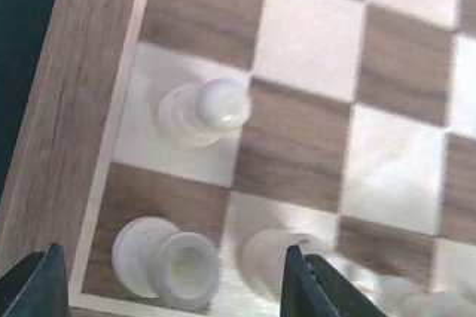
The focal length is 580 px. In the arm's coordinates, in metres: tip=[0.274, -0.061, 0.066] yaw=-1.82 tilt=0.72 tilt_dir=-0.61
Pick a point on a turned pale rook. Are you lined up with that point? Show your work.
Turned pale rook: pixel (198, 115)
Going straight down, the gripper lands at: (161, 279)
Error right in the image ≈ 0.010 m
Error up in the image ≈ 0.031 m
Image right, in the arm's axes = (cos(yaw), sin(yaw)) = (cos(-1.82), sin(-1.82)) = (-0.247, -0.969)
Image up, in the arm's axes = (-sin(yaw), cos(yaw)) = (0.969, -0.247)
Move = error right × image right + error up × image up = 0.010 × (-0.247, -0.969) + 0.031 × (0.969, -0.247) = (0.028, -0.017) m
Target = tip + move = (0.274, -0.061) + (0.028, -0.017) = (0.302, -0.078) m
Distance to move = √(0.028² + (-0.017)²) = 0.033 m
Lined up (within 0.02 m)? 0.033 ≥ 0.02, so no
